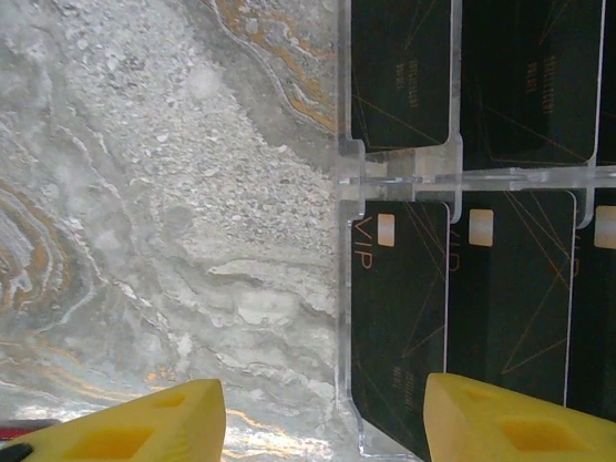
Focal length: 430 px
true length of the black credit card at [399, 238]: 8 centimeters
